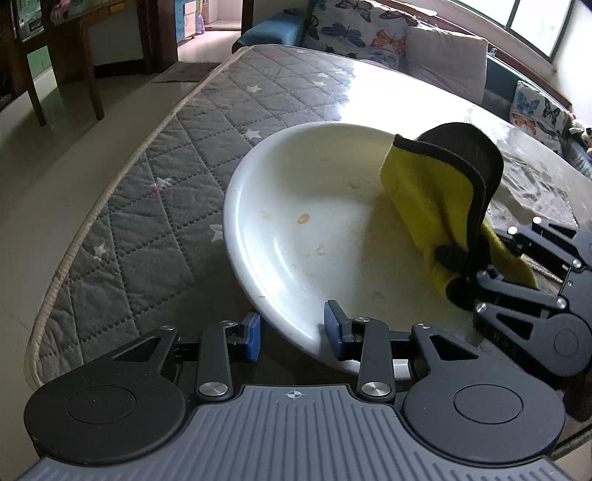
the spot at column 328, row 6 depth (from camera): 113.1 centimeters.
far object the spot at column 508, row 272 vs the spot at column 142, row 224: The spot at column 142, row 224.
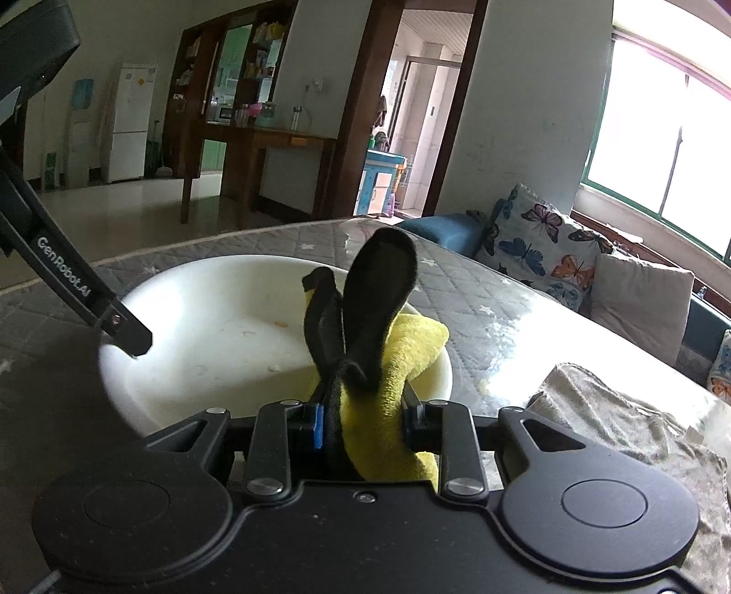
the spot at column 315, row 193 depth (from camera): 245.4 centimeters.
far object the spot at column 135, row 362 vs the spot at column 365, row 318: The spot at column 135, row 362.
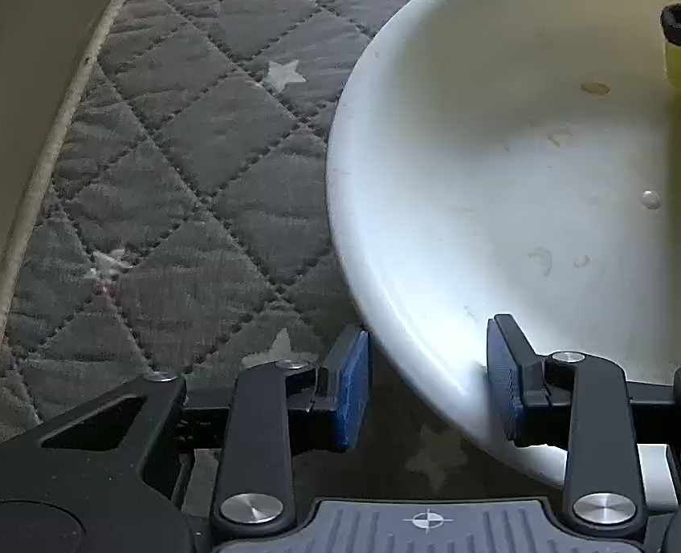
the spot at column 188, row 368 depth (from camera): 21.0 centimeters.
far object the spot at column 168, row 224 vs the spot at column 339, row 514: The spot at column 168, row 224.
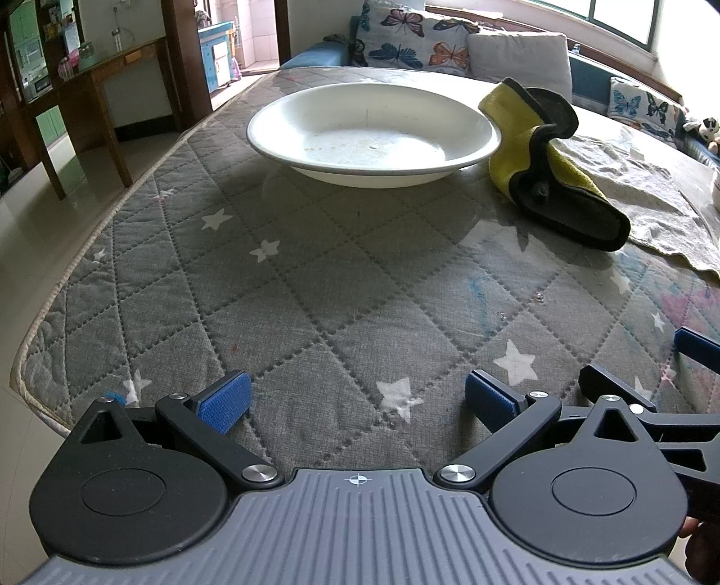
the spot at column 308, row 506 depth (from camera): 4.8 centimeters.
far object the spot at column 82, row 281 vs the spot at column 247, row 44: The spot at column 247, row 44.
